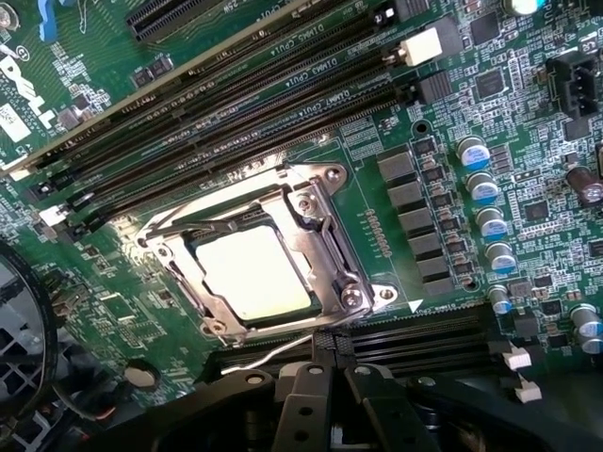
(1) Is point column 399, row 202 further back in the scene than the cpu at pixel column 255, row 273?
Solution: nope
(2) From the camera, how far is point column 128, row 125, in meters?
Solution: From where the picture was taken, point column 128, row 125 is about 0.135 meters away.
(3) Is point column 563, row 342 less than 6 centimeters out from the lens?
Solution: nope
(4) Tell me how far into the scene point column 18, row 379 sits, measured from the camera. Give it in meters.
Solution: From the viewpoint of this photo, point column 18, row 379 is 0.246 meters away.
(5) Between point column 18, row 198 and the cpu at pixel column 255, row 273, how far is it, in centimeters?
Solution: The real-world distance between the cpu at pixel column 255, row 273 and point column 18, row 198 is approximately 11.9 centimeters.
